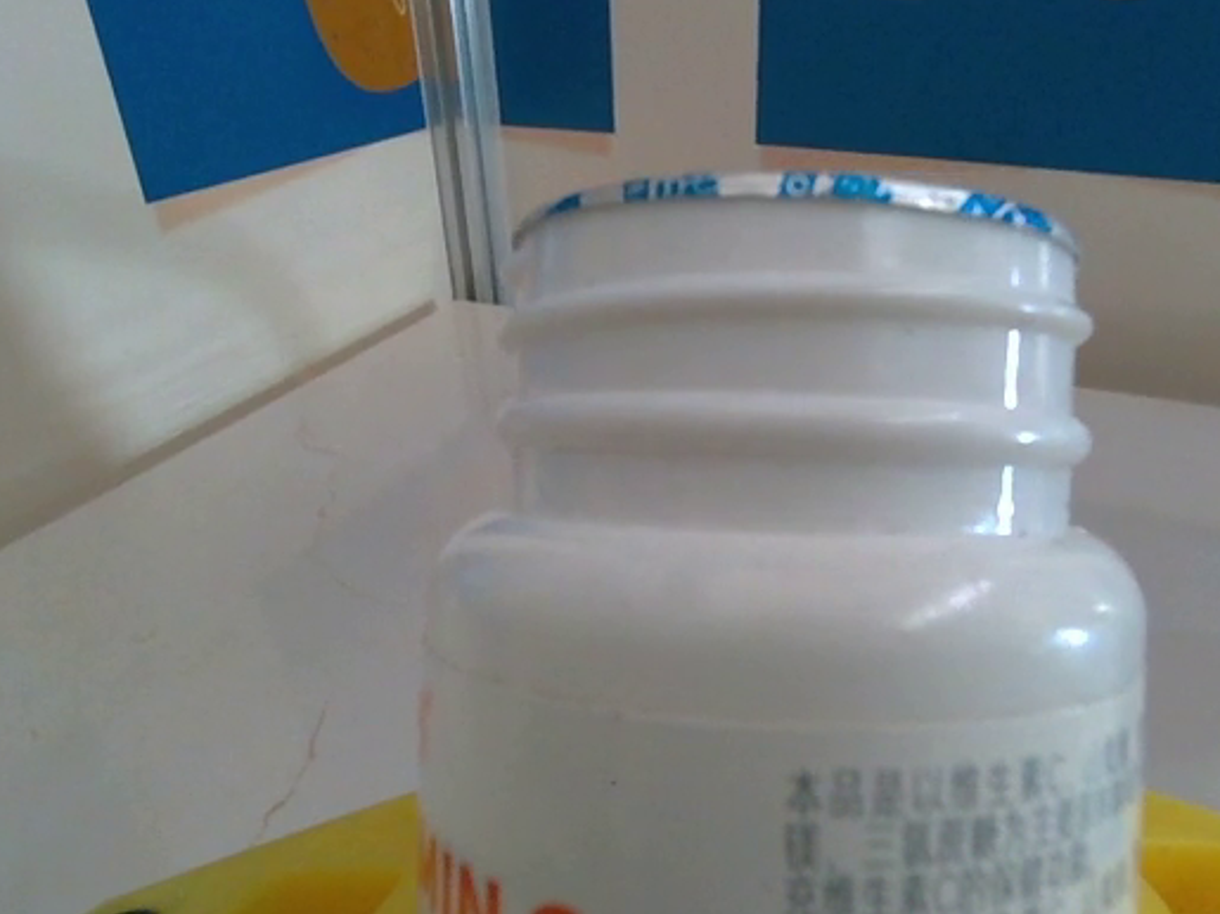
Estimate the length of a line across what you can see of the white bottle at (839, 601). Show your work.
True span ≈ 4.3 cm
Edge pixels: (434, 601), (1143, 601)
Apparent span = 1143 - 434 = 709 px
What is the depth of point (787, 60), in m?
0.63
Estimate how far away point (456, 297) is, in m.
0.77
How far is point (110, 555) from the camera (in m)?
0.43
